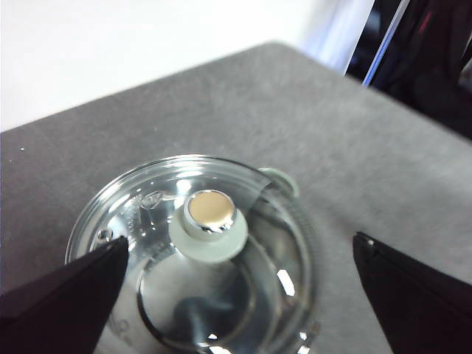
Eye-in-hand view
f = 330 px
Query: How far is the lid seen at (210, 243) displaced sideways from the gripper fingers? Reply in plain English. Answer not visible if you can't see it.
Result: Roughly 2.7 centimetres to the left for the lid seen at (210, 243).
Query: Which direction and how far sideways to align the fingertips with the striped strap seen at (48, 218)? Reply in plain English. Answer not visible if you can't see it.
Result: not visible
